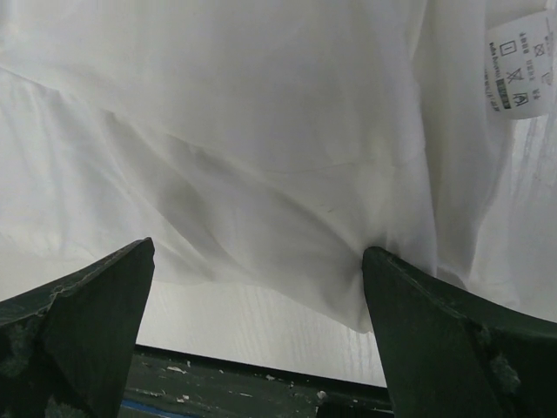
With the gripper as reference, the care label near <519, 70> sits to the right.
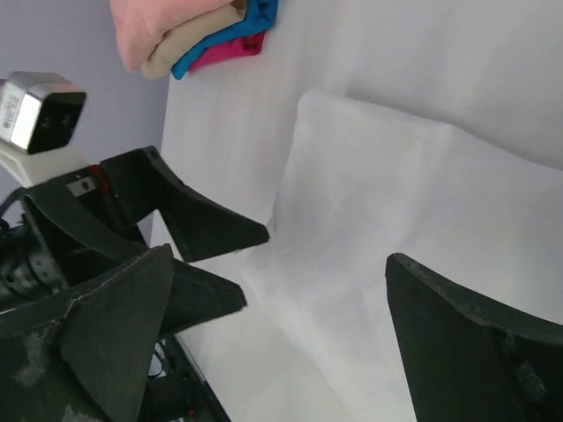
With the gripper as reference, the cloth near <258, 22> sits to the left.
